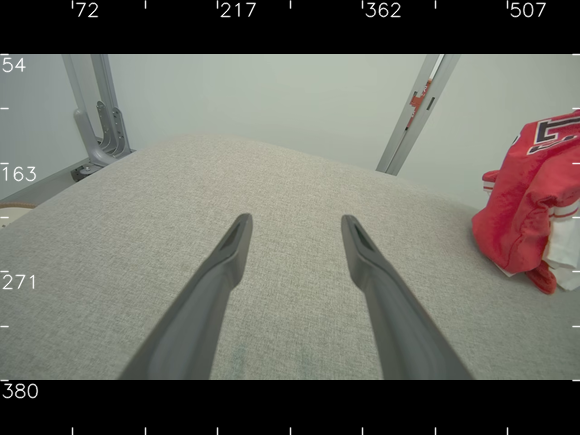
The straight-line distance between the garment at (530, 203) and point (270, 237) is twenty-eight centimetres.
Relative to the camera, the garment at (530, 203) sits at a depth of twenty-two centimetres.
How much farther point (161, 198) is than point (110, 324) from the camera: eleven centimetres.
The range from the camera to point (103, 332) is fifteen centimetres.
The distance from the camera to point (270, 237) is twenty-four centimetres.
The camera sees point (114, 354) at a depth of fourteen centimetres.
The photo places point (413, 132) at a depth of sixty-seven centimetres.
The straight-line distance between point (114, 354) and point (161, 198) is seventeen centimetres.
